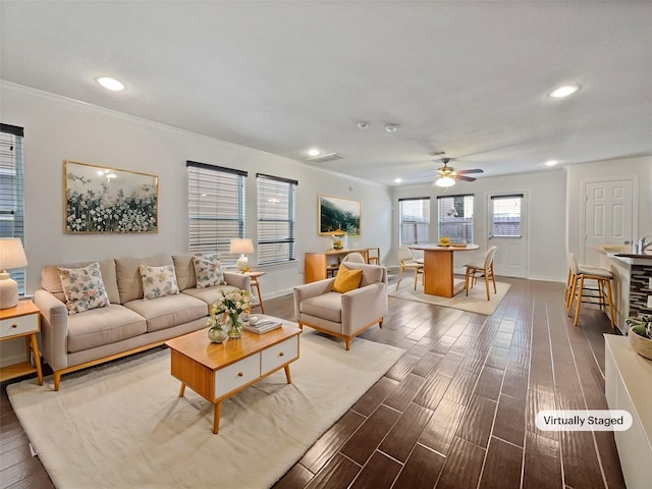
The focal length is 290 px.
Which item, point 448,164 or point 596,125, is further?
point 448,164

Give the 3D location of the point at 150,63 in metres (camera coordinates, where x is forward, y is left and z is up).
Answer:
(2.29, 1.41, 1.45)

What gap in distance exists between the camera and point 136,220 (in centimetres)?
352

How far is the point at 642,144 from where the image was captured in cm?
440

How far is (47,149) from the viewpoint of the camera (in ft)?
9.42

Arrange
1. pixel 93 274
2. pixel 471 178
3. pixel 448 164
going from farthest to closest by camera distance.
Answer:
pixel 448 164 > pixel 471 178 > pixel 93 274

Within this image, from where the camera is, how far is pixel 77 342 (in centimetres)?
236

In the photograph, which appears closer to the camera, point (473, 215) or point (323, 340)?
point (323, 340)

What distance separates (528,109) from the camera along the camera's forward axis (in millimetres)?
3111

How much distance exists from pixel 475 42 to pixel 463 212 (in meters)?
6.34

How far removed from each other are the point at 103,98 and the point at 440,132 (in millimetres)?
3969

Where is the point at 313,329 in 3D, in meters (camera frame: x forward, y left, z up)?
(3.65, 0.16, -1.08)

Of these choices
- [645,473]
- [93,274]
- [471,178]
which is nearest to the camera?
[645,473]

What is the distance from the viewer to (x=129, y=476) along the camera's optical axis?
151 cm

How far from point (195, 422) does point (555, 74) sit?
3860 millimetres

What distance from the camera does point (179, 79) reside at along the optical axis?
2543 millimetres

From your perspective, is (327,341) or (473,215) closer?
(327,341)

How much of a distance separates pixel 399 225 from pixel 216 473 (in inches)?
325

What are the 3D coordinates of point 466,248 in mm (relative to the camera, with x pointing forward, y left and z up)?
(5133, -2508, -64)

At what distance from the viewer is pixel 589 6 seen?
168 centimetres

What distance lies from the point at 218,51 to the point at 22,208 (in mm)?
2440

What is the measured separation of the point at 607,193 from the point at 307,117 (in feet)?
19.9

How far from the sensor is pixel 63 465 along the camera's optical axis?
5.16 feet
